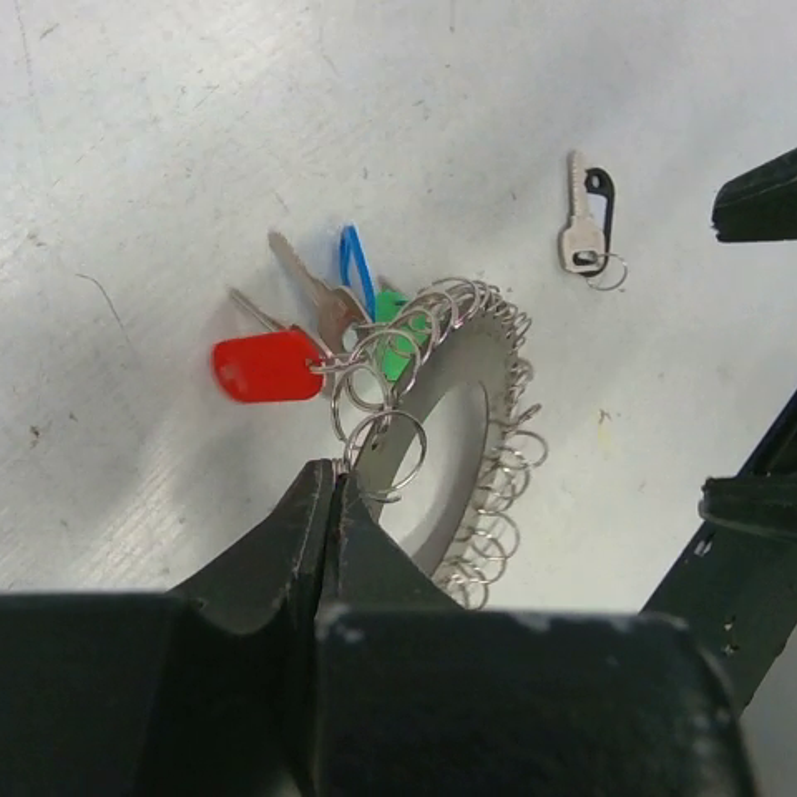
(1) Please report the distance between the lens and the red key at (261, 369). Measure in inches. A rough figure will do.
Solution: Approximately 8 in.
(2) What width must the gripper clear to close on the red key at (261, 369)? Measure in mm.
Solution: It measures about 22 mm.
